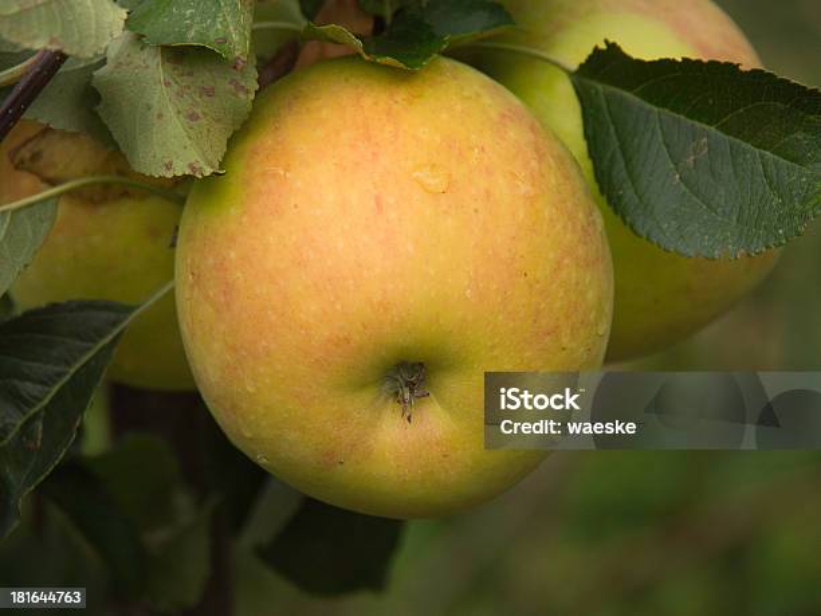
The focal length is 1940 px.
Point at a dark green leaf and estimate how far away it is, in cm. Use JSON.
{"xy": [333, 549], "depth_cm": 46.2}
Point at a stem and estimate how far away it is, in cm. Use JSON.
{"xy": [523, 53], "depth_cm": 36.8}
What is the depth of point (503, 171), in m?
0.32
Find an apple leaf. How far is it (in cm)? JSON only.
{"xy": [172, 105], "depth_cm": 32.4}
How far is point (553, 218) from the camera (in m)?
0.32
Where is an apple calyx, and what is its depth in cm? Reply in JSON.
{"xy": [407, 385], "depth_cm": 32.3}
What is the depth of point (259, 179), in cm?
31.9
